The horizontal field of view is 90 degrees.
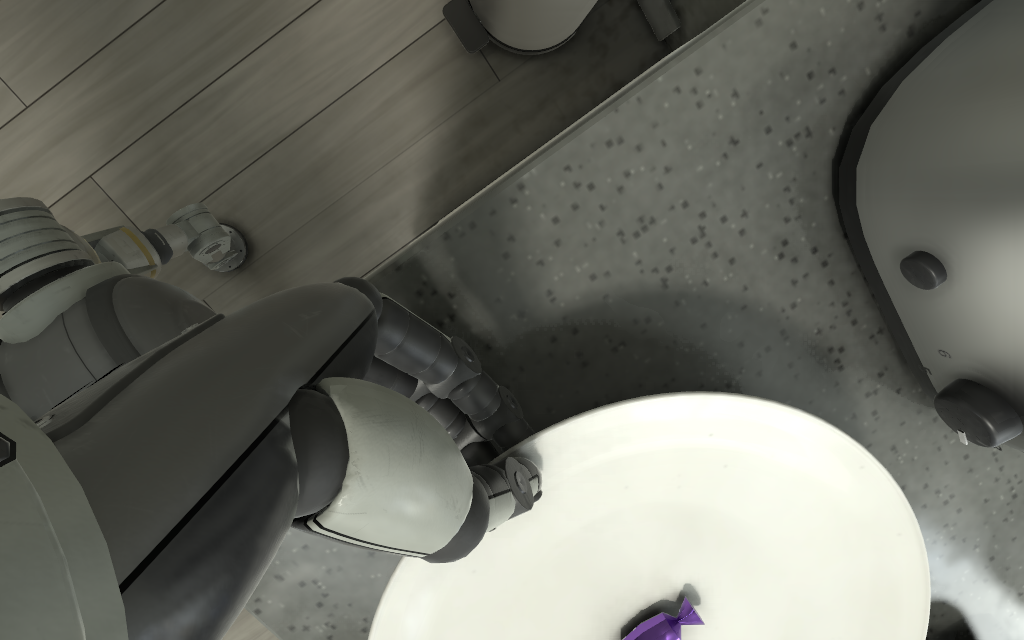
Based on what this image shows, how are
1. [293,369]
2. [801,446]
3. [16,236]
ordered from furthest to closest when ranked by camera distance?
[16,236] → [801,446] → [293,369]

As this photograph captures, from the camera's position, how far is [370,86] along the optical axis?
3.274 feet

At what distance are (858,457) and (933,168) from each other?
91 mm

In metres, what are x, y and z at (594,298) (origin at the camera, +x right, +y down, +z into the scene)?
(0.032, -0.008, 0.196)

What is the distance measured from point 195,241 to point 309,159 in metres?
0.294

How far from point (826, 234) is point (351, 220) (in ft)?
3.222

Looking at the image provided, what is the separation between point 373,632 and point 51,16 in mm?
1263

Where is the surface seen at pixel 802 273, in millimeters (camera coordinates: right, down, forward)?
(115, -18, 203)

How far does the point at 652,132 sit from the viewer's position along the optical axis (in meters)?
0.183

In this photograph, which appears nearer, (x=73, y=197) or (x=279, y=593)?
(x=279, y=593)

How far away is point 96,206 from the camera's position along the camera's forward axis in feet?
3.268

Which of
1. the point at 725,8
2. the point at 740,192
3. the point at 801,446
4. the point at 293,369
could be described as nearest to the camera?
the point at 293,369

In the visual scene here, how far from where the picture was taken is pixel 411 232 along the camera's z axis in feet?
3.518

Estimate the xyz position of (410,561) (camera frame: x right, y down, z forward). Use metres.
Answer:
(-0.030, 0.073, 0.154)

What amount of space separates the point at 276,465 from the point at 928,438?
27.3 centimetres

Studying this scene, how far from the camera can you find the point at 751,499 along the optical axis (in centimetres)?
17.8

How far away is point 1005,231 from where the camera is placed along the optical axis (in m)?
0.135

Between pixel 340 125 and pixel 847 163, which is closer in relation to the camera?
pixel 847 163

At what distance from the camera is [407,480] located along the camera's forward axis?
0.262ft

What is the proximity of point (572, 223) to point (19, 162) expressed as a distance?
49.41 inches

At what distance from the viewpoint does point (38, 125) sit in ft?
3.127

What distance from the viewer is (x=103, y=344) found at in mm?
516

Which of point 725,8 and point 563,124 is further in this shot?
point 563,124
